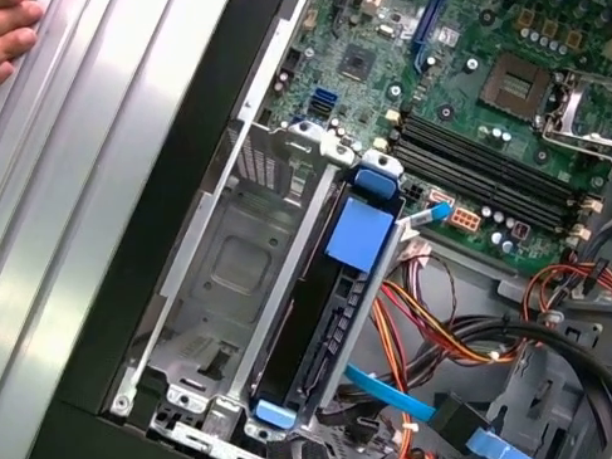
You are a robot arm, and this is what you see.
Which is nearer to bumping into the bottom border of the picture: the blue clip @ (274,413) or the blue-tabbed bracket @ (361,230)? the blue clip
Which of the blue clip @ (274,413) or the blue-tabbed bracket @ (361,230) would a wiper moving upward from the image's bottom border reach sooner? the blue clip
